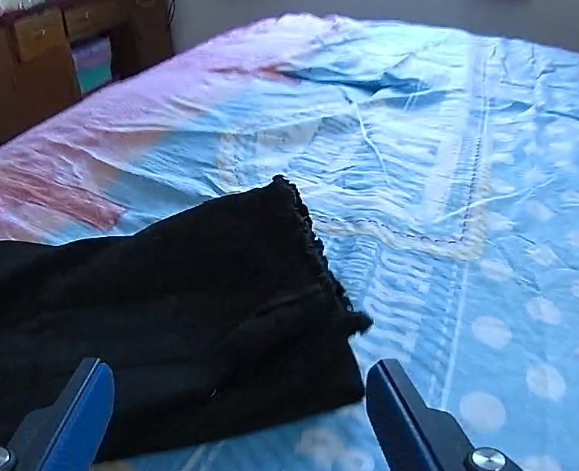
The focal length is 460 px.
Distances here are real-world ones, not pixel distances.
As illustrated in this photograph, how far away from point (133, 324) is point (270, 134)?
0.353 m

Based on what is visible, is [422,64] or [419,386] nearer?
[419,386]

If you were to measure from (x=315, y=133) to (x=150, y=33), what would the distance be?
2.023m

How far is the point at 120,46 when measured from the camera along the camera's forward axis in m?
2.103

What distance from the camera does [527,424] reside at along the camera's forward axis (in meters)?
0.238

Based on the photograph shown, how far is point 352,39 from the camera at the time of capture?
1.050m

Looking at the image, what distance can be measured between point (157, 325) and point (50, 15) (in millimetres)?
1818

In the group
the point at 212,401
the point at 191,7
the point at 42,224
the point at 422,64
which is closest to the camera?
the point at 212,401

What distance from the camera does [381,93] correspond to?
705mm

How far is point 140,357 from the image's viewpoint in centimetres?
25.8

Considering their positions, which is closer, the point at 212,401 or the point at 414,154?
the point at 212,401

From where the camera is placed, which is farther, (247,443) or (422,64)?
(422,64)

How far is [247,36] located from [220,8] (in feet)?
4.398

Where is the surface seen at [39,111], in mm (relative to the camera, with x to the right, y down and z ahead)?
(-1013, -521, 1630)

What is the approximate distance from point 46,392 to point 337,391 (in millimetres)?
172

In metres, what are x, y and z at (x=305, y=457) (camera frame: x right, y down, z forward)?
(0.011, 0.122, 0.233)

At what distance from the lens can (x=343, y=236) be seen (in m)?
0.401

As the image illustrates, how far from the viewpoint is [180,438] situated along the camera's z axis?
0.231m

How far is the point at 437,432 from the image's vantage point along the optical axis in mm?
86

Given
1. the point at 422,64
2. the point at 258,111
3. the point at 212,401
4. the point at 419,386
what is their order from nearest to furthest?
the point at 212,401 → the point at 419,386 → the point at 258,111 → the point at 422,64

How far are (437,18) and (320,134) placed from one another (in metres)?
1.761

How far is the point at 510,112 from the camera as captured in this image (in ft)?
2.120

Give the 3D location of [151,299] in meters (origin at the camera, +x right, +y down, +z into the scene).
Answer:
(-0.095, 0.045, 0.303)
